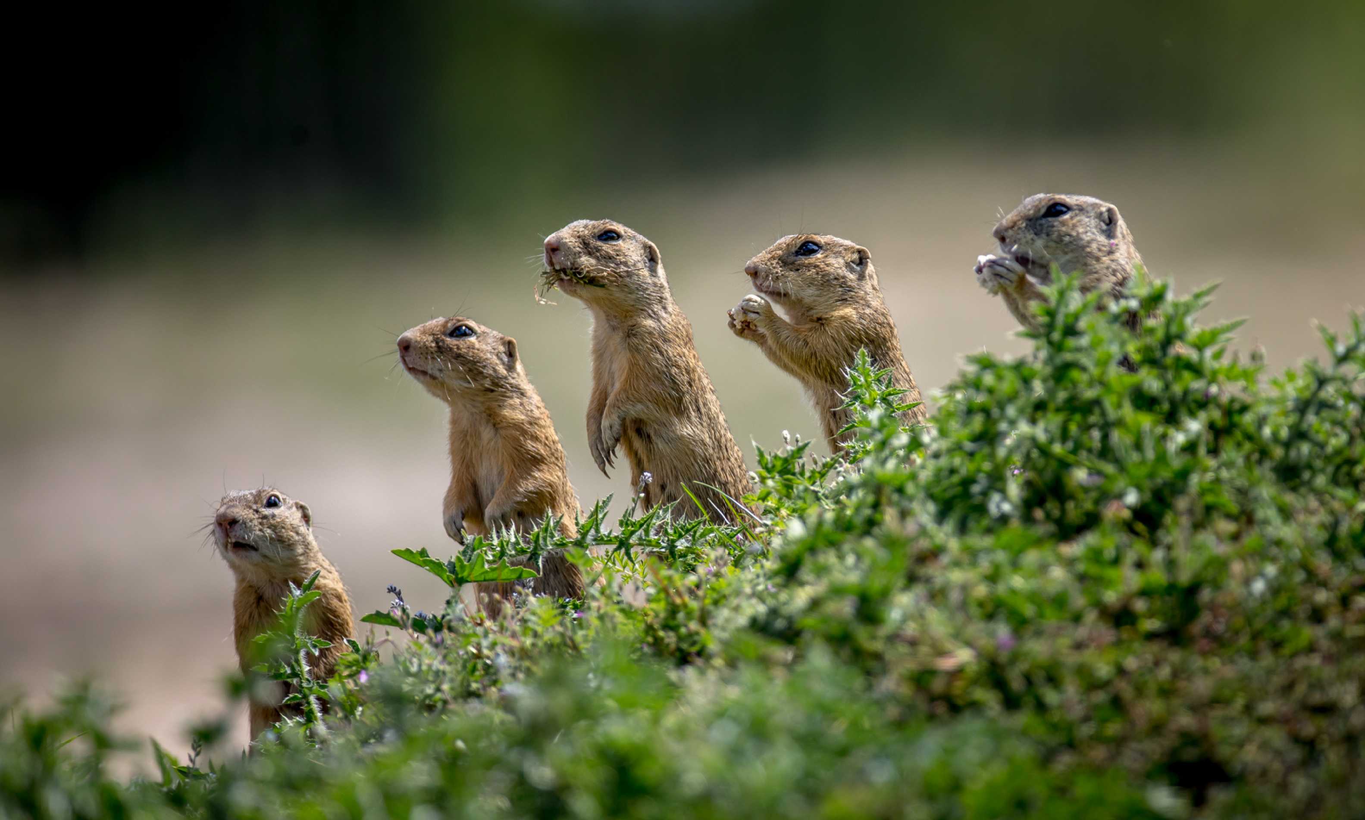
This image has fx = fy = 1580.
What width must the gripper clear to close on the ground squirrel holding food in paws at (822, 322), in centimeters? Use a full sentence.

Side to side, the width of the ground squirrel holding food in paws at (822, 322) is about 7.6 cm.

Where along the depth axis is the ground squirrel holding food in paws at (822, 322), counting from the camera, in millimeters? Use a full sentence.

From where the picture was taken, the ground squirrel holding food in paws at (822, 322) is about 919 mm away.

